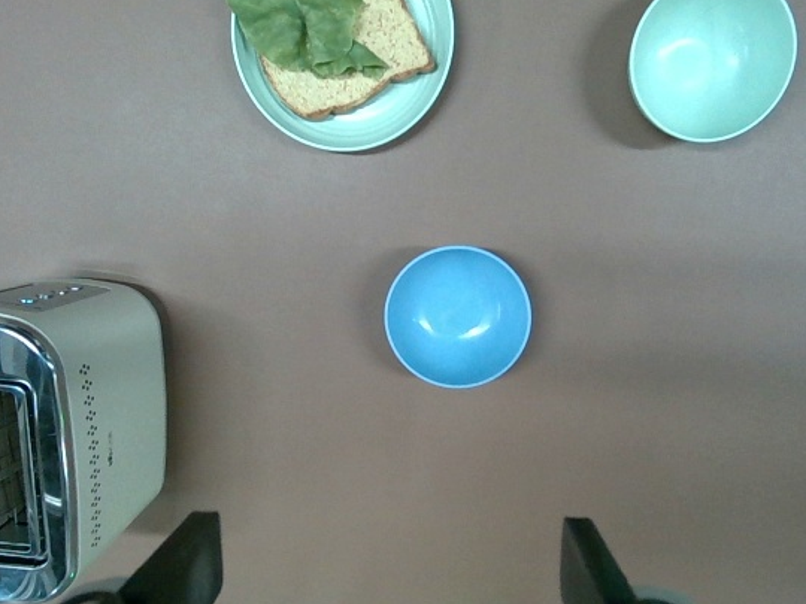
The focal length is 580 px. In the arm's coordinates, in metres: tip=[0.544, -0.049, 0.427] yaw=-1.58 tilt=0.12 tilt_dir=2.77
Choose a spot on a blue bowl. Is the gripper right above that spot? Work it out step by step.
Blue bowl: at (458, 318)
Going straight down, the gripper lands at: (435, 308)
Gap right in the picture ~ 0.023 m
Gap up in the picture ~ -0.010 m
Picture right, in the arm's axes = (cos(yaw), sin(yaw)) = (cos(-1.58), sin(-1.58)) = (-0.009, -1.000)
Picture up, in the arm's axes = (-sin(yaw), cos(yaw)) = (1.000, -0.009)
Move = gap right * picture right + gap up * picture up = 0.023 * (-0.009, -1.000) + (-0.010) * (1.000, -0.009) = (-0.010, -0.023) m
Target = tip + move = (0.544, -0.049) + (-0.010, -0.023) = (0.534, -0.072) m
Length of the move = sqrt((-0.010)**2 + (-0.023)**2) = 0.025 m
Lined up (within 0.02 m)? 0.025 >= 0.02, so no
